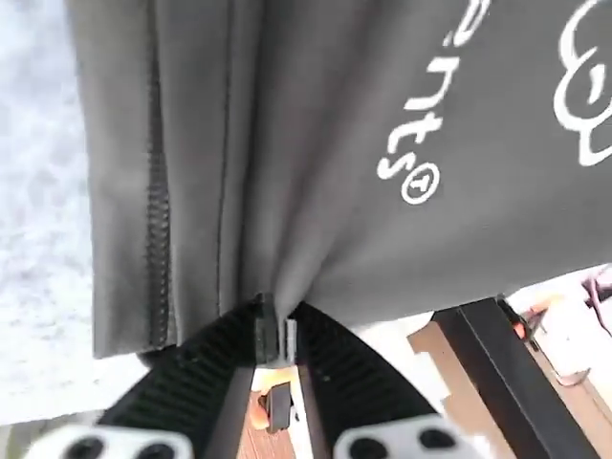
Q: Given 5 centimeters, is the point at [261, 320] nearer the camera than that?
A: No
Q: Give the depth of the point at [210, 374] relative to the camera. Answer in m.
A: Estimated at 0.094 meters.
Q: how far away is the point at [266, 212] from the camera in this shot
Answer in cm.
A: Close to 11.3 centimeters.
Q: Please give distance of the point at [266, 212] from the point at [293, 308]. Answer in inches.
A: The distance is about 1.3 inches.
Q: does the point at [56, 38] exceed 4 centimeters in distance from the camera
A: Yes
